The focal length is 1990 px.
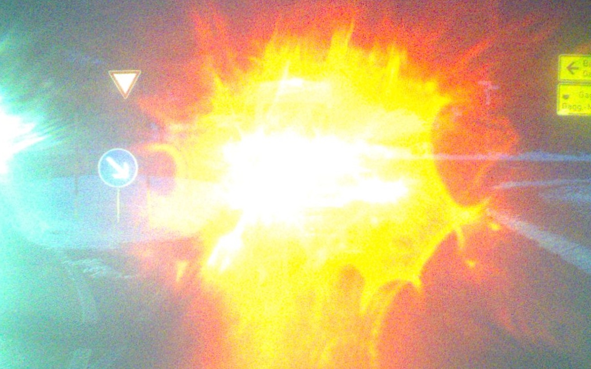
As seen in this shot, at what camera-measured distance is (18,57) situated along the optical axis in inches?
1205

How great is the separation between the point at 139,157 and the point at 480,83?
1462 centimetres

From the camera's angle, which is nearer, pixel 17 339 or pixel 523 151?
pixel 17 339

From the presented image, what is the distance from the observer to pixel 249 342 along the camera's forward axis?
15989 mm

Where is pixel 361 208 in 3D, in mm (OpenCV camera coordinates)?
(774, 282, 23461)

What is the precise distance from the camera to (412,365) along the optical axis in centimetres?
1409

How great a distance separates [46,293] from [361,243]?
8622 millimetres

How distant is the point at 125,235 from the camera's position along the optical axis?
30.9m

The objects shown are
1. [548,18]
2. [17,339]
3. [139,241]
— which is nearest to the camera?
[17,339]

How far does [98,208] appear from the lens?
3091 centimetres

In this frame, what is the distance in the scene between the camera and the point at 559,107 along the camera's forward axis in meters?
43.6

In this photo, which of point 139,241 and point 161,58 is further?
point 161,58

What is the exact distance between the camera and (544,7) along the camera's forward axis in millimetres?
43535

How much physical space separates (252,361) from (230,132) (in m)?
16.8

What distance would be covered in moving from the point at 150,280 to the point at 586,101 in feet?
51.5

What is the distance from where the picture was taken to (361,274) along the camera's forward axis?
76.7 feet

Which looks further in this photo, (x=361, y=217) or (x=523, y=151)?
(x=523, y=151)

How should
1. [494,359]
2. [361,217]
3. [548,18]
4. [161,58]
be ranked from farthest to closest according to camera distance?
[161,58]
[548,18]
[361,217]
[494,359]

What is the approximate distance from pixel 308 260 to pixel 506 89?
21.1 meters

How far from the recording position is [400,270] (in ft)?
77.5

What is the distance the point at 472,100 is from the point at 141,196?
1442 cm

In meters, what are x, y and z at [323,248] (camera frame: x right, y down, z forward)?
(0.32, 0.74, 23.49)

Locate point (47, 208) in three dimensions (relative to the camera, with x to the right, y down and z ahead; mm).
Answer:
(-3803, 368, 30713)
